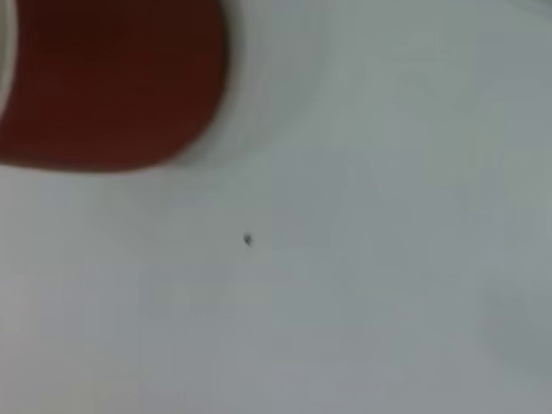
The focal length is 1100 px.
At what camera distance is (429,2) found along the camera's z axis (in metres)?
0.344

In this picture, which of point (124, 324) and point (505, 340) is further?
point (124, 324)

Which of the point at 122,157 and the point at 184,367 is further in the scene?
the point at 184,367

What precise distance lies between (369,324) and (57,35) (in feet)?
0.457

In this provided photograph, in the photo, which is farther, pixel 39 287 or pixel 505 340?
pixel 39 287

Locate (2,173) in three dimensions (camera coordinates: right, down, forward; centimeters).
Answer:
(-12.9, -1.7, 54.3)

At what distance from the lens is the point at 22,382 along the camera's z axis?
534mm

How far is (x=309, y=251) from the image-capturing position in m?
0.388

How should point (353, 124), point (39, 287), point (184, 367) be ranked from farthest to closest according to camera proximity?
point (39, 287) > point (184, 367) > point (353, 124)

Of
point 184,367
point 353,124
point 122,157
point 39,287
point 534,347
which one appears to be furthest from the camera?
point 39,287

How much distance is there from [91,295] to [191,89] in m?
0.127

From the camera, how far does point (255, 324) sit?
411 millimetres

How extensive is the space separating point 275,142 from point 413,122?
0.067 m

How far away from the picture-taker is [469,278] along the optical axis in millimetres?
336

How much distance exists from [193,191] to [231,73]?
0.051 m

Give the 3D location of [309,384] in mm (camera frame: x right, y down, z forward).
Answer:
(12, 62, 391)

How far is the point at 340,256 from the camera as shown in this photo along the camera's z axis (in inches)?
14.84

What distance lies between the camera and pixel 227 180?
16.53 inches

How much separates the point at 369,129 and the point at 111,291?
0.533 feet

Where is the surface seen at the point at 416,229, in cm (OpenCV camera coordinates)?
(4.5, 0.7, 35.1)

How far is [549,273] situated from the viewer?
1.031 ft

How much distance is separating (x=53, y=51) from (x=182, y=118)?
6.1cm

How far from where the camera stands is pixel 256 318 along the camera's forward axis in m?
0.410
